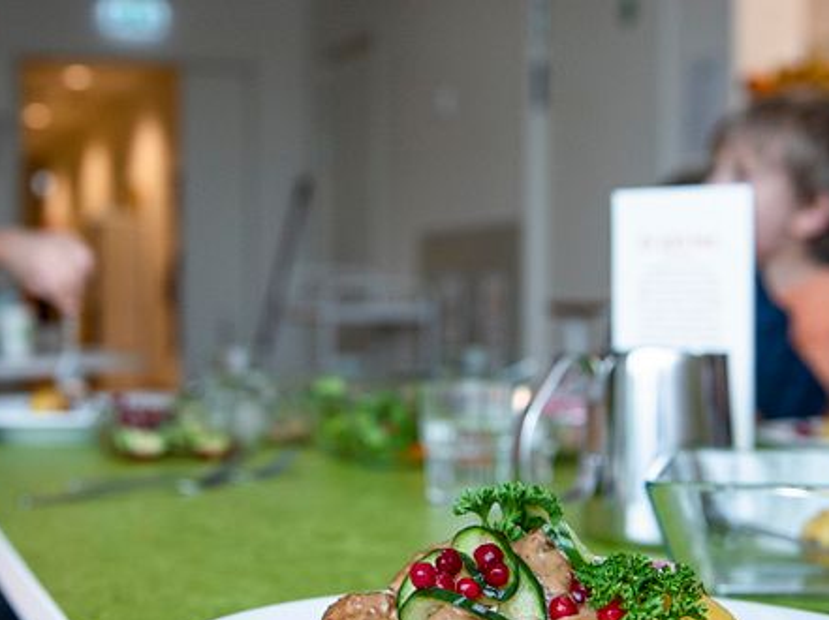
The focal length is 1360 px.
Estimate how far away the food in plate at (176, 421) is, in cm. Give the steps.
Edge pixels: (103, 438), (233, 438)
Physical span parallel to the image plane ≈ 18.0 cm
Span in the image = 233 - 103 = 130 px
Depth = focal length · physical span / span in the image = 1360 · 18.0 / 130 = 188.3 cm
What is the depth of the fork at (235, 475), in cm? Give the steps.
Edge pixels: (175, 486), (295, 459)
Physical span parallel to the image plane ≈ 14.7 cm
Span in the image = √((295 - 175)² + (486 - 459)²) = 123 px
Depth = focal length · physical span / span in the image = 1360 · 14.7 / 123 = 162.5 cm
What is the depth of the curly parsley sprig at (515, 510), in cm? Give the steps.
Edge pixels: (454, 514), (555, 495)
Physical span parallel to the image plane ≈ 4.6 cm
Span in the image = √((555 - 454)² + (514 - 495)²) = 103 px
Depth = focal length · physical span / span in the image = 1360 · 4.6 / 103 = 60.7 cm
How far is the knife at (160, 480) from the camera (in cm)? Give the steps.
Edge pixels: (25, 505), (295, 459)
Physical span parallel to the image plane ≈ 31.2 cm
Span in the image = √((295 - 25)² + (505 - 459)²) = 274 px
Depth = focal length · physical span / span in the image = 1360 · 31.2 / 274 = 154.9 cm
